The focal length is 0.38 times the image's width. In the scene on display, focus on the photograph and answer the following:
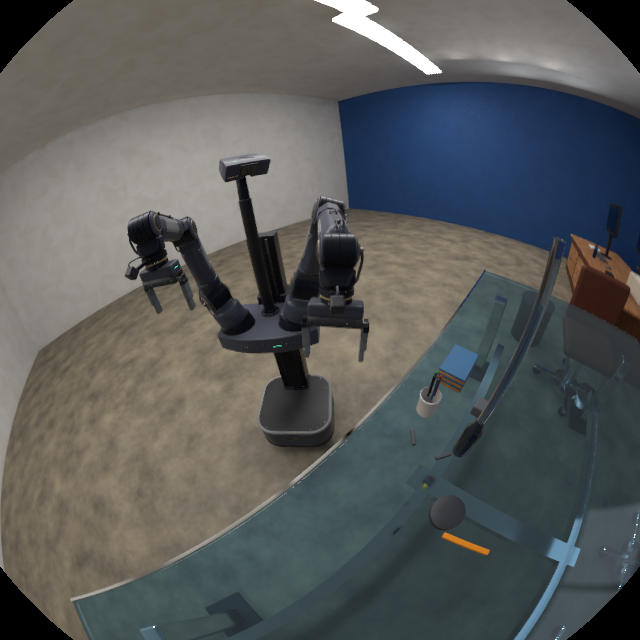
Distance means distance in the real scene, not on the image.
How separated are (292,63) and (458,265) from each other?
5248 millimetres

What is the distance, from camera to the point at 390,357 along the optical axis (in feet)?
6.819

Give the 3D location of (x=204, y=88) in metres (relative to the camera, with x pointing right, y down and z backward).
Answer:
(-2.578, -5.167, -3.217)

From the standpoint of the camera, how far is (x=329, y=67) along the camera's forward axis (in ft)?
10.882

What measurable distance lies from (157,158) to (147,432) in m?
5.490

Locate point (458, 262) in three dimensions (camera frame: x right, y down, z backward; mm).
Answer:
(2361, -980, -3613)

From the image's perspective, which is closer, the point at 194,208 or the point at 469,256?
the point at 469,256

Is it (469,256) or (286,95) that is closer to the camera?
(469,256)

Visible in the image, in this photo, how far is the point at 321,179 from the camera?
7071mm

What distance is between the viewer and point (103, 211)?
3370 millimetres

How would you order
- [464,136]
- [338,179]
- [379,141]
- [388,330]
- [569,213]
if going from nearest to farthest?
[388,330] → [569,213] → [464,136] → [379,141] → [338,179]

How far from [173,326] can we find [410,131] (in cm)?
751.1

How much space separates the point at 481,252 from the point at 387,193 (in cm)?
417.7

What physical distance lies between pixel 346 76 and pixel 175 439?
7607 mm

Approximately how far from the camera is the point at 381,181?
6841mm

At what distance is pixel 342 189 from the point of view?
25.709 feet

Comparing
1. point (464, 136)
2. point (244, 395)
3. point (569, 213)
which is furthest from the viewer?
point (464, 136)

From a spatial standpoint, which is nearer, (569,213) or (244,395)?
(244,395)

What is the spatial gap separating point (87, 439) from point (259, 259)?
2.569m

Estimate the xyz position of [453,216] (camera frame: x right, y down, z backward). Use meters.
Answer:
(3.767, -2.921, -5.732)

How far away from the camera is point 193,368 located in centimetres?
221.9

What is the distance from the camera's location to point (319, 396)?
1526mm

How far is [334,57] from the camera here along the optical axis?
111.53 inches
